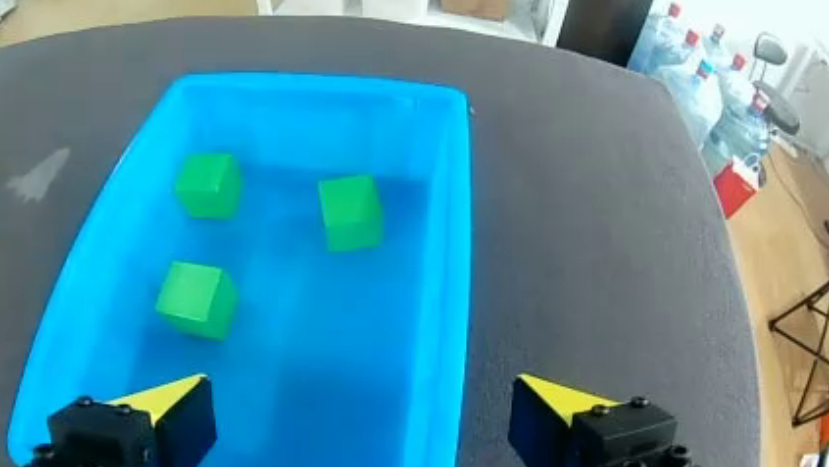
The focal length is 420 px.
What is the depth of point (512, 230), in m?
0.246
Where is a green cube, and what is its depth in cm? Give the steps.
Pixel: (349, 201)
Endpoints: (347, 177), (357, 248)
Apparent span = sqrt((357 - 347)^2 + (248 - 177)^2) = 72 px
Actual span ≈ 3.9 cm
Distance from the camera = focal length * actual span / apparent span = 420 * 3.9 / 72 = 22.8 cm
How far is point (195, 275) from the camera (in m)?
0.193
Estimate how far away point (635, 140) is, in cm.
29.8
